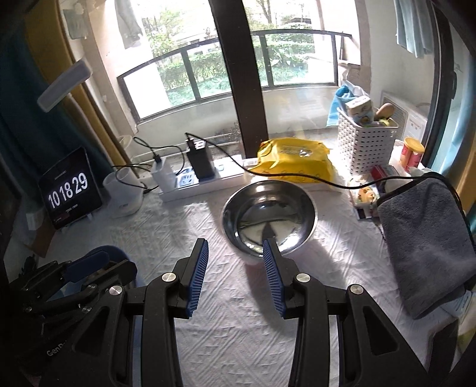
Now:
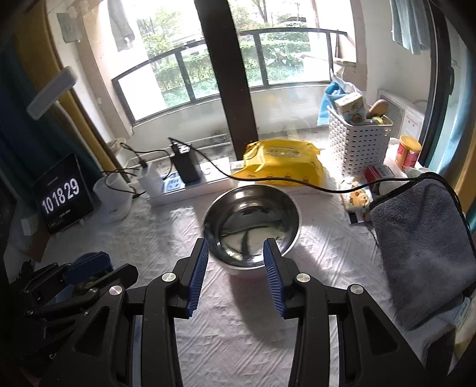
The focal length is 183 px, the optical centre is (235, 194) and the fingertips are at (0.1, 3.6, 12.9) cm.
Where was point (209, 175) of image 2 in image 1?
[223, 171]
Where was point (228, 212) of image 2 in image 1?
[247, 205]
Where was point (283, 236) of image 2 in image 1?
[299, 228]
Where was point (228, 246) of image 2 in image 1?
[246, 238]
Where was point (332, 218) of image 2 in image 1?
[342, 213]
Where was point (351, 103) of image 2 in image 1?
[361, 106]
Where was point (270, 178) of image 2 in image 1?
[284, 174]
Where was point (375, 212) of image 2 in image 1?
[382, 208]
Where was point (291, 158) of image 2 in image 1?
[303, 156]
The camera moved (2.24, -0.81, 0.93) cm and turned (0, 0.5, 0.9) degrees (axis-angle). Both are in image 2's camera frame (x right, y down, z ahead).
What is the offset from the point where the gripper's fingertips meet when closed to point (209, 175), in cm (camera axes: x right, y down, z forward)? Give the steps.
Same point in image 1: (223, 171)
Lens distortion: small
With the camera's turn undone = (223, 171) rotated by (0, -0.5, -0.9) degrees = (221, 171)
Shift in x = 221 − 209 = 12 px
Pixels from centre = 221 − 235 = -14 px
Depth = (focal length × move right − pixels from centre × move ahead) / shift = (183 × 2.24 − (-14) × 0.93) / 12 = (409.92 − (-13.02)) / 12 = 422.94 / 12 = 35.2 cm
Right of the camera = (x − centre x) × depth / focal length = (209 − 235) × 35.2 / 183 = -5.0 cm
Down from the camera = (y − centre y) × depth / focal length = (175 − 194) × 35.2 / 183 = -3.7 cm
From the fingertips = (right, down, depth) − fingertips = (-5.0, -3.7, 35.2) − (0.1, 3.6, 12.9) = (-5.1, -7.3, 22.3) cm
Between the fingers? no
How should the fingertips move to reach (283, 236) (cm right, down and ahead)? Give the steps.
Same point in image 1: (299, 228)
Lens distortion: too large to triangulate
Estimated depth ≈ 21.2 cm
Right of the camera ≈ 5.8 cm
Down from the camera ≈ 5.0 cm
From the fingertips = (right, down, depth) − fingertips = (5.8, 5.0, 21.2) − (0.1, 3.6, 12.9) = (5.7, 1.4, 8.3) cm
Between the fingers? no
